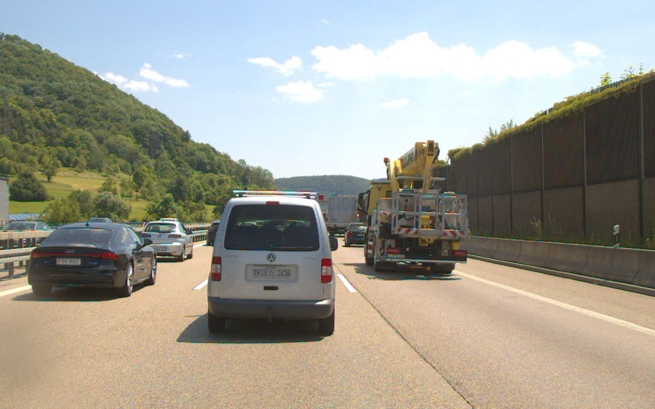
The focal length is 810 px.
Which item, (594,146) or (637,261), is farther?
(594,146)

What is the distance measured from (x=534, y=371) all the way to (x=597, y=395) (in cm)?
111

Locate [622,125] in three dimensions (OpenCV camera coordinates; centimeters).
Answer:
(933, -239, 2585)

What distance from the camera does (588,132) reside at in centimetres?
2904

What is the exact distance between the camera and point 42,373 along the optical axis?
7870 mm

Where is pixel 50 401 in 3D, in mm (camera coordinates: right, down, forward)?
(-2315, 1573, 6658)

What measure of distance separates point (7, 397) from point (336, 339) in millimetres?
4616

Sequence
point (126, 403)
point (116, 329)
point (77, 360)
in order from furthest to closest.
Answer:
point (116, 329) → point (77, 360) → point (126, 403)

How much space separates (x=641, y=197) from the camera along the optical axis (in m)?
24.5

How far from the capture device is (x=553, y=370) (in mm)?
8324

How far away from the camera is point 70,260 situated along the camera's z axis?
1462cm

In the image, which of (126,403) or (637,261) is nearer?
(126,403)

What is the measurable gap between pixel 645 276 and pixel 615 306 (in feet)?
15.3

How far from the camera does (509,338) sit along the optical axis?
1072 centimetres

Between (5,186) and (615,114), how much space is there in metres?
38.7

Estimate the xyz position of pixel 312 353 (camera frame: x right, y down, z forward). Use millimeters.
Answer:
(-179, 1678, 9519)

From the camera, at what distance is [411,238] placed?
27.0 meters

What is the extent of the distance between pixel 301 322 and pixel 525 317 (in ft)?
14.7

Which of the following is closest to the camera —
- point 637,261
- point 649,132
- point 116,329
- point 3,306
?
point 116,329

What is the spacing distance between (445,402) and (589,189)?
2365cm

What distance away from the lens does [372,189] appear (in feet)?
95.8

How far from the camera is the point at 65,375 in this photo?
7.78 meters

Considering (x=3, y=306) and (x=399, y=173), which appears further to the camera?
(x=399, y=173)
